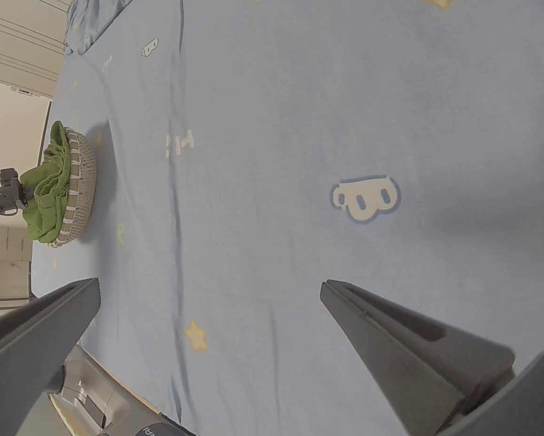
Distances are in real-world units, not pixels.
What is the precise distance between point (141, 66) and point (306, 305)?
18.53 inches

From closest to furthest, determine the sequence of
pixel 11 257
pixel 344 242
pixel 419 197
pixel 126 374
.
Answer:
pixel 419 197, pixel 344 242, pixel 126 374, pixel 11 257

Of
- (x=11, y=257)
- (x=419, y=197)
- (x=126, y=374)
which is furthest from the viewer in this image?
(x=11, y=257)

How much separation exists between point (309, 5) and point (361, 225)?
0.229 metres

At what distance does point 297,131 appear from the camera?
220 millimetres

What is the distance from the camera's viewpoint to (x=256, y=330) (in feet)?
0.774

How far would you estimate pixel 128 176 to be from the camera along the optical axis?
34.8 centimetres

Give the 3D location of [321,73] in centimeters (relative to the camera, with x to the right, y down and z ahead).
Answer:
(5.2, -13.1, 20.8)

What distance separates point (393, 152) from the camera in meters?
0.184

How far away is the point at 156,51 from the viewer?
335 mm

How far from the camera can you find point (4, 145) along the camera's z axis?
5.405 feet

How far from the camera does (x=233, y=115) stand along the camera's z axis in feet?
0.833

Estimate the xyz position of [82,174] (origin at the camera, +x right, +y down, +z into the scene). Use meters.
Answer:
(-0.338, -0.066, 0.347)

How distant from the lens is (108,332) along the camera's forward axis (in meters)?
0.367

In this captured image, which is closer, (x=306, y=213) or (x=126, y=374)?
(x=306, y=213)

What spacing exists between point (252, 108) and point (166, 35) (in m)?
0.270

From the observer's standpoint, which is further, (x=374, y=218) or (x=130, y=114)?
(x=130, y=114)

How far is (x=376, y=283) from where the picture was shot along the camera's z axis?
19.0 centimetres

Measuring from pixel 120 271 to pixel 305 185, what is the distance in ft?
1.065

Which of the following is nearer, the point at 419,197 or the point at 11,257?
the point at 419,197

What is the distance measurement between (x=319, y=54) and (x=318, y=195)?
0.136 m

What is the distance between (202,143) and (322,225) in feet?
0.550

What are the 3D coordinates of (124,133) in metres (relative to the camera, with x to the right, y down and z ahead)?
(-0.260, -0.146, 0.363)
